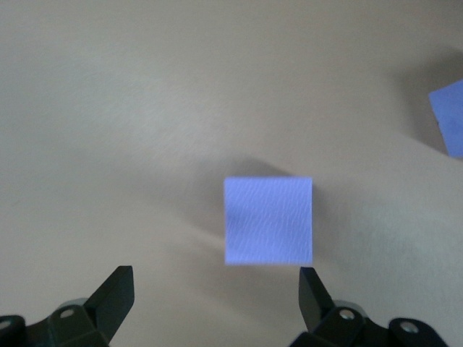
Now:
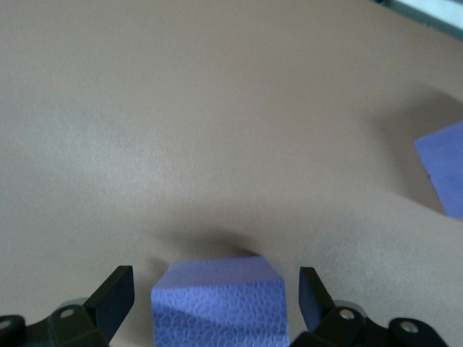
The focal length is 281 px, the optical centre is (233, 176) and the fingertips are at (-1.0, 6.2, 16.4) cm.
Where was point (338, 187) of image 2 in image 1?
[359, 129]
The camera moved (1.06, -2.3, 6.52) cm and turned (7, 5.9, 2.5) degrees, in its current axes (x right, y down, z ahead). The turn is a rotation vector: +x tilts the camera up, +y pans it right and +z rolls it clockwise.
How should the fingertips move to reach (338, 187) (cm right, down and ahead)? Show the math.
In image 1: (359, 129)
Lens distortion: small
With the camera's turn undone = (359, 129) rotated by (-7, -5.9, -2.5) degrees = (323, 160)
Parallax in y = 160 - 187 = -27 px
Pixels from centre = 160 - 176 = -16 px
Depth = (focal length × move down - pixels from centre × move ahead) / parallax = (281 × (-2.3) - (-16) × 6.52) / (-27) = (-646.3 - (-104.32)) / (-27) = -541.98 / (-27) = 20.1 cm
Right of the camera = (x - centre x) × depth / focal length = (338 - 233) × 20.1 / 281 = 7.5 cm
Down from the camera = (y - centre y) × depth / focal length = (187 - 176) × 20.1 / 281 = 0.8 cm
From the fingertips = (right, down, depth) - fingertips = (7.5, 0.8, 20.1) - (-1.0, 6.2, 16.4) = (8.5, -5.4, 3.7) cm
Between the fingers? no
